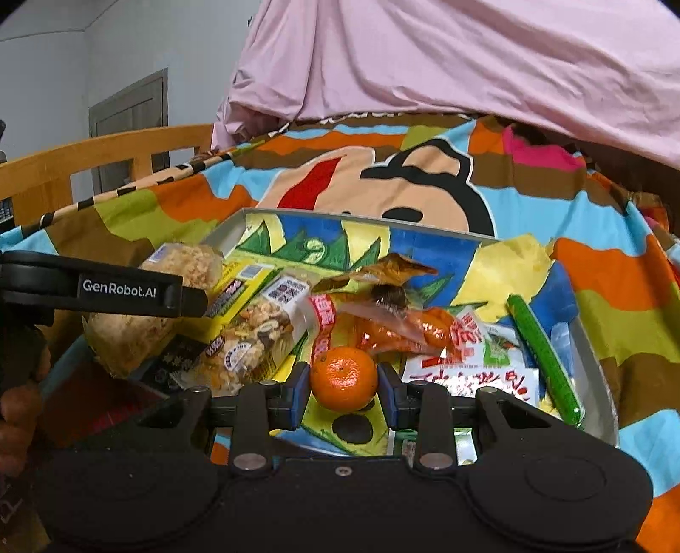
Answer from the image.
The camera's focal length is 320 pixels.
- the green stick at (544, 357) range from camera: 20 centimetres
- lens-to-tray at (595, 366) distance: 17 centimetres
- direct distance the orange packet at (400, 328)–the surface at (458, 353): 5 centimetres
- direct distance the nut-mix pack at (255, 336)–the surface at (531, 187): 38 centimetres
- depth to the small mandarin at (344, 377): 13 centimetres
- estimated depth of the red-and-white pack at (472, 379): 18 centimetres
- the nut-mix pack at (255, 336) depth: 20 centimetres
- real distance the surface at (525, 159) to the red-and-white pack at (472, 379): 37 centimetres
